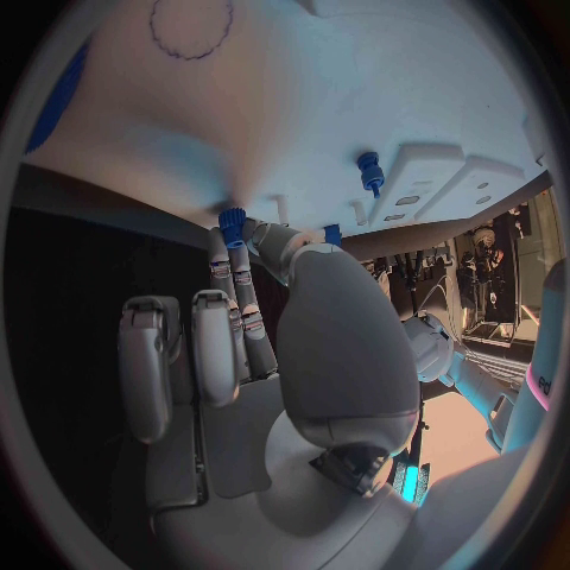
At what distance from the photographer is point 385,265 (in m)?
1.14

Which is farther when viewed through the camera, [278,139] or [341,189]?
[341,189]

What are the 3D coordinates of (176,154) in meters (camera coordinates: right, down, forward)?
(-0.051, -0.051, 0.059)

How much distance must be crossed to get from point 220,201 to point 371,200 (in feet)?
0.44

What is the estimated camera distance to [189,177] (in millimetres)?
77

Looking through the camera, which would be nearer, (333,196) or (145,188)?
(145,188)

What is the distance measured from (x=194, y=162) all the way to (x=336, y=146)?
77mm

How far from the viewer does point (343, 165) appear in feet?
0.29

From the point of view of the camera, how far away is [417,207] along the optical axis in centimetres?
12.6

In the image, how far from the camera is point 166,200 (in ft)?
0.29

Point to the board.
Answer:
(356, 83)

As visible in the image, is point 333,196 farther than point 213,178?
Yes

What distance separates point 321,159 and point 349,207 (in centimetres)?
7.5

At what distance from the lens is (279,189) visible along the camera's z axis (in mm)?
107

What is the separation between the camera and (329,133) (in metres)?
0.07

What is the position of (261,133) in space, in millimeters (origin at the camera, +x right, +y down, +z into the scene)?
(-9, -57, 62)

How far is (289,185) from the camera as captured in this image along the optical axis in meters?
0.10

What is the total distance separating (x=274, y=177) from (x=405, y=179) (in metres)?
0.09
